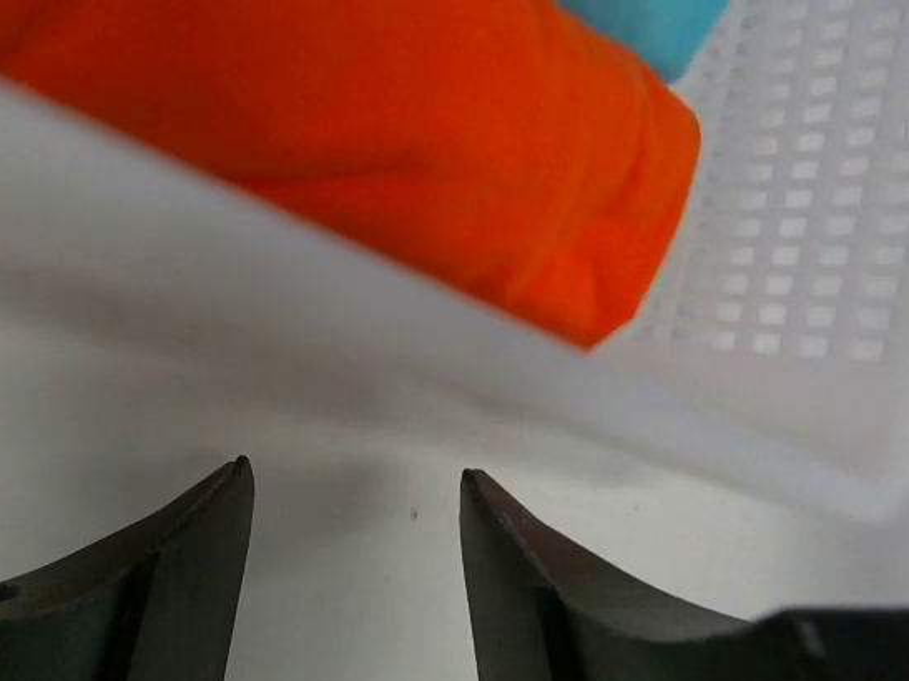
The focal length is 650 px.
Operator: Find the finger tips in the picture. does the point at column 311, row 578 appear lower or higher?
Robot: The point at column 311, row 578 is lower in the picture.
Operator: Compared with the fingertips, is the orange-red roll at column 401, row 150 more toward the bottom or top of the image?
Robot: The orange-red roll at column 401, row 150 is nearer the top of the image than the fingertips.
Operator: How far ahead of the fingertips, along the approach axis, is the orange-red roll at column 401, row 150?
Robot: About 5.2 centimeters, forward only.
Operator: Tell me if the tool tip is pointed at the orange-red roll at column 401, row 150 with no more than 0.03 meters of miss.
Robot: no
